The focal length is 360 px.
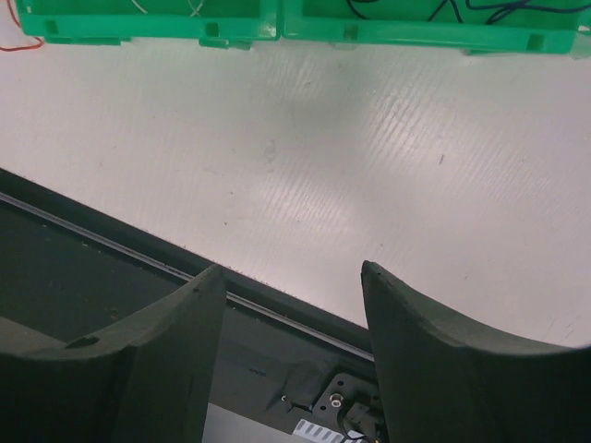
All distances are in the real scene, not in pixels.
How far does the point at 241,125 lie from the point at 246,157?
2.5 centimetres

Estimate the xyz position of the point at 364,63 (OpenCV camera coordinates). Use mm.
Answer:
(48, -115, 253)

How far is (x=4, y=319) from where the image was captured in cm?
37.2

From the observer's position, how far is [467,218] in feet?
0.950

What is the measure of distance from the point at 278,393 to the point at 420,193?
25.3cm

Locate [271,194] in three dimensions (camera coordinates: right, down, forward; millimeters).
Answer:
(-21, -26, 298)

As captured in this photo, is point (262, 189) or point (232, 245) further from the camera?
point (232, 245)

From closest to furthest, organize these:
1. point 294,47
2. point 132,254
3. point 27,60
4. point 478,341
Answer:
1. point 478,341
2. point 294,47
3. point 27,60
4. point 132,254

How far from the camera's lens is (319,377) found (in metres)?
0.367

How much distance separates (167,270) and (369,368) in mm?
221

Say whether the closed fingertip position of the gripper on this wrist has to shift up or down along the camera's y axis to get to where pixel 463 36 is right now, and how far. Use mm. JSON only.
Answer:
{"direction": "up", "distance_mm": 111}

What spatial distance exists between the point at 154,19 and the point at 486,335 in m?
0.207

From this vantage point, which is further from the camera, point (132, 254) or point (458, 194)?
point (132, 254)

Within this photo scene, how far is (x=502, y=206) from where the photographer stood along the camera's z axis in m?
0.283

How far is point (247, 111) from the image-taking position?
0.897 feet

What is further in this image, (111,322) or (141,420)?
(111,322)

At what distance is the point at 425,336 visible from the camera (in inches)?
3.05

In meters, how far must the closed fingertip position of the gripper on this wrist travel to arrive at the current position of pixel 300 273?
0.177

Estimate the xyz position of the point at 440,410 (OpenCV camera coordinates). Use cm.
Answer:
(2.8, 3.6, 7.0)

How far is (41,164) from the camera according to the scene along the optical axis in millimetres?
306

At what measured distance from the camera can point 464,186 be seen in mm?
280

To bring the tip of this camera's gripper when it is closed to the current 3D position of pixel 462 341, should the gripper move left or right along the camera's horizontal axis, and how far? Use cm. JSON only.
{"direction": "right", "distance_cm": 3.3}

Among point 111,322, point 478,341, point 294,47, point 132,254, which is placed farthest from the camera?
point 111,322

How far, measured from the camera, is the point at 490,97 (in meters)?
0.253

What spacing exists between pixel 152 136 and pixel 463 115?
9.37 inches

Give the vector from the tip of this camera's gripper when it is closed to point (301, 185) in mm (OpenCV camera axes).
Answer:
(5, -50, 143)

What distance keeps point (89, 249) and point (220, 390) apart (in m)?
0.198
